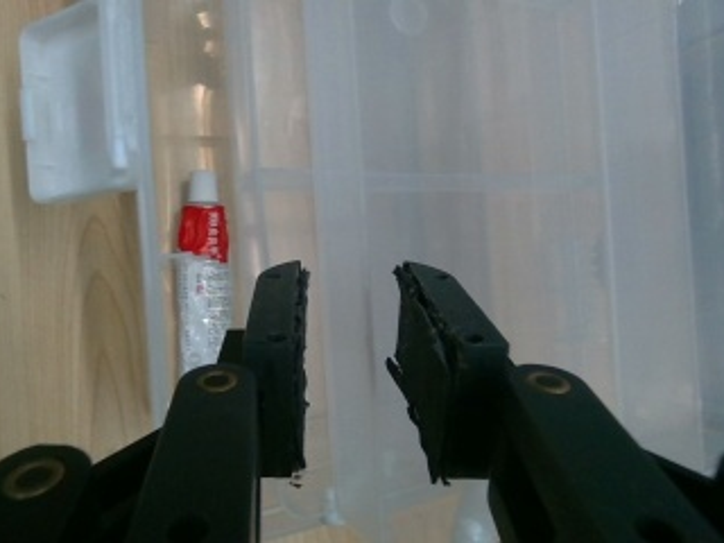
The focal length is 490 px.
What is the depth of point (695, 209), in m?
0.31
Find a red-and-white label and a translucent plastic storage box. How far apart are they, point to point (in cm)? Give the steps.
Red-and-white label: pixel (204, 240), depth ≈ 24.6 cm
Translucent plastic storage box: pixel (530, 143), depth ≈ 29.1 cm
Offset across the image ≈ 19.3 cm
Depth offset = 29.1 - 24.6 = 4.5 cm
Distance = sqrt(offset across the image^2 + depth offset^2) = sqrt(19.3^2 + 4.5^2) = 19.8 cm
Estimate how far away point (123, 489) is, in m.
0.06
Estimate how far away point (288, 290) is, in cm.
9.3
